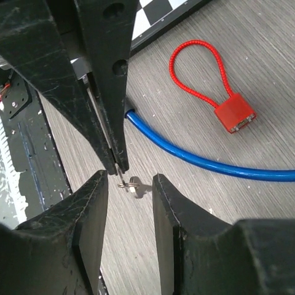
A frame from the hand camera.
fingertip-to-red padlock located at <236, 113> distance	18.4 cm
